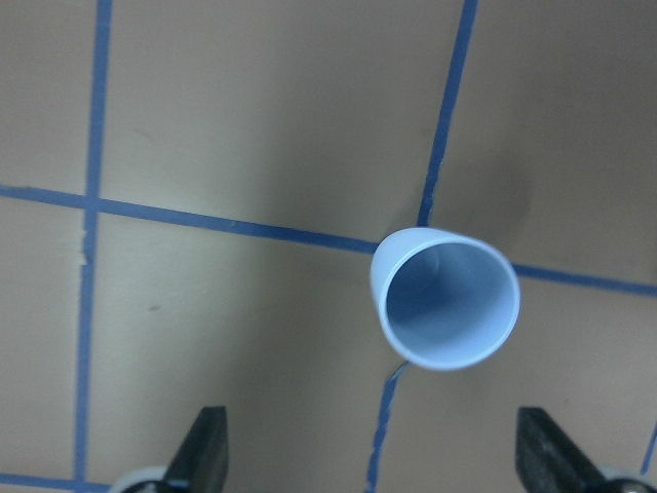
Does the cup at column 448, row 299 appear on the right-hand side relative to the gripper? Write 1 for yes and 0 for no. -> 1
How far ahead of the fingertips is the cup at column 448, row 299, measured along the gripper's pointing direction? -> Approx. 21.4 centimeters.
